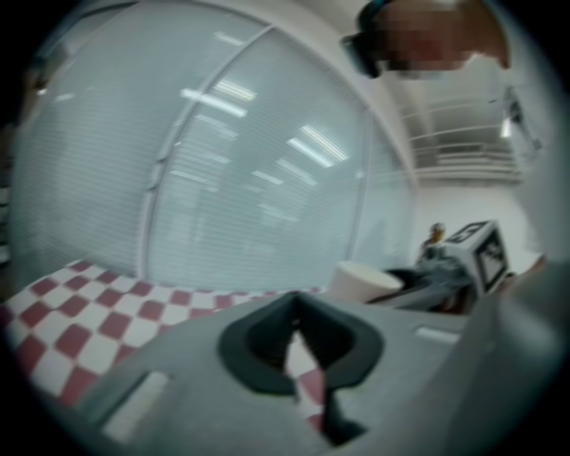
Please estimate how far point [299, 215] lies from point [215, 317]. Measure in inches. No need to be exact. Approximately 24 inches.
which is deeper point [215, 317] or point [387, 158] Point [387, 158].
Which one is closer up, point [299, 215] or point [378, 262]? Point [299, 215].
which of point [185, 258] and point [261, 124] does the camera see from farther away Point [261, 124].
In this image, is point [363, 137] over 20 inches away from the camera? Yes.
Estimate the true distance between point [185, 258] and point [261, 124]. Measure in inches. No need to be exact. Approximately 25 inches.
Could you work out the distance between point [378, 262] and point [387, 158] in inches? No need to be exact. Approximately 46 inches.
